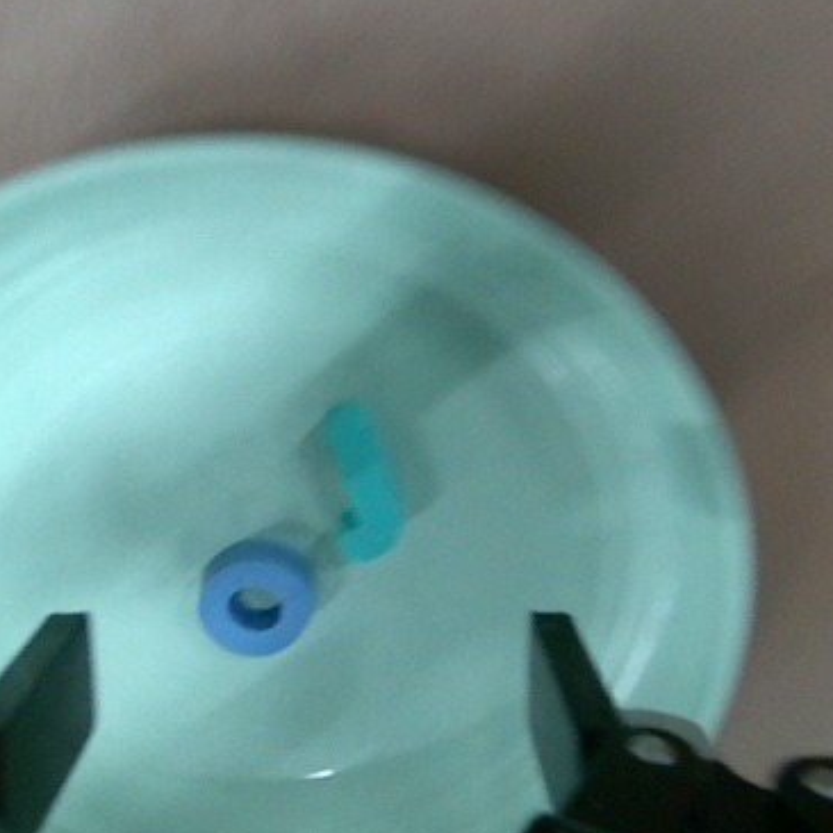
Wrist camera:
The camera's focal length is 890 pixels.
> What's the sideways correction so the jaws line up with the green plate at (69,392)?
Left: 2in
